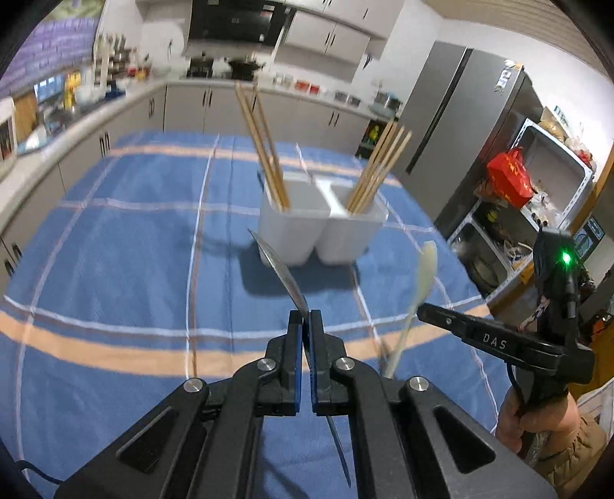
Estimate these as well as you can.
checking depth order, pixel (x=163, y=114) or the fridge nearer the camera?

The fridge

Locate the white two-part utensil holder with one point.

(x=295, y=227)

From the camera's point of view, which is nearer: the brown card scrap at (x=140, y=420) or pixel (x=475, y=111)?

I'd need a view that shows the brown card scrap, and this one doesn't.

